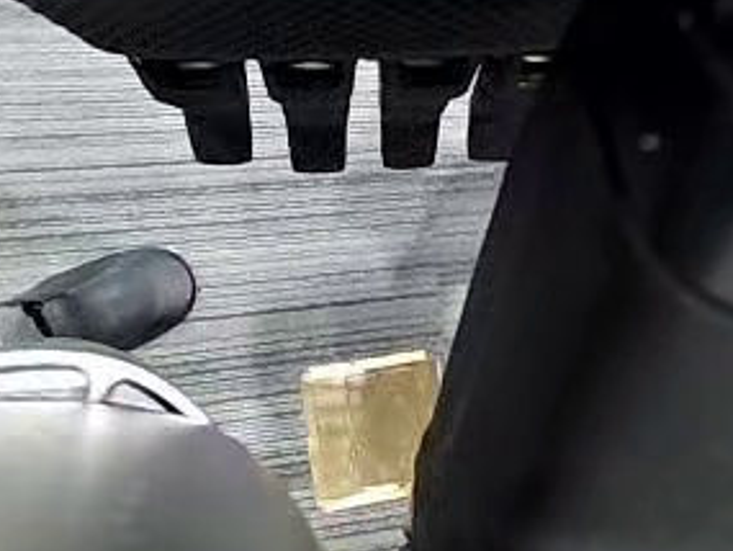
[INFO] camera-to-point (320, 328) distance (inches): 24.1
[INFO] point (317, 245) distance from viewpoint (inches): 24.1
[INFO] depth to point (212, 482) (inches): 4.2
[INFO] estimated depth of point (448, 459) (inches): 2.7
